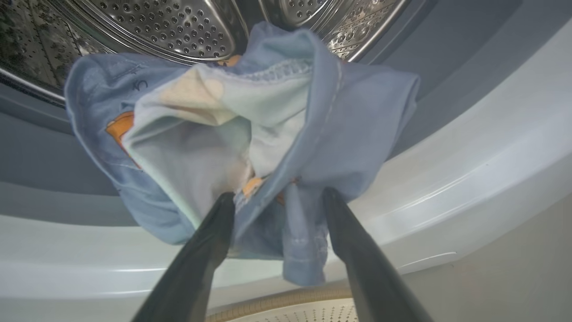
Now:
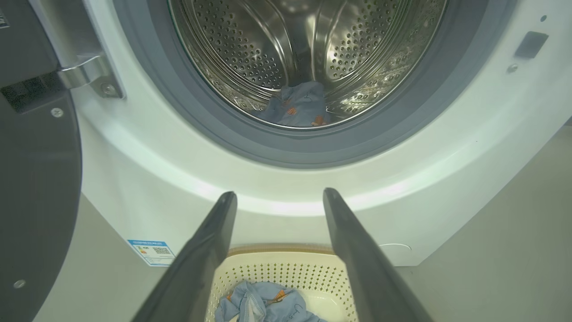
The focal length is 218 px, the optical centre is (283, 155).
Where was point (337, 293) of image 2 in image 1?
out of view
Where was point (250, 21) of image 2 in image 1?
out of view
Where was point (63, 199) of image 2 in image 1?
out of view
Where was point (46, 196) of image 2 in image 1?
out of view
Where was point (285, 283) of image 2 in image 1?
out of view
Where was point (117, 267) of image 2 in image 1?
out of view
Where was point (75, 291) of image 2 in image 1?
out of view
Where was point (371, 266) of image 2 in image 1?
on the gripper
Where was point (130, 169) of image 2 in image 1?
out of view
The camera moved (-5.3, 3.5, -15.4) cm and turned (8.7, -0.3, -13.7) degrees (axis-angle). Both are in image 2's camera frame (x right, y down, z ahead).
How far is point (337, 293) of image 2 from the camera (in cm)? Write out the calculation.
In image 1: out of view, so can't triangulate
Depth by eye: about 41.4 cm
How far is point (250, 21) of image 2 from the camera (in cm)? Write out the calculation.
In image 1: out of view, so can't triangulate
Depth by eye: about 47.7 cm
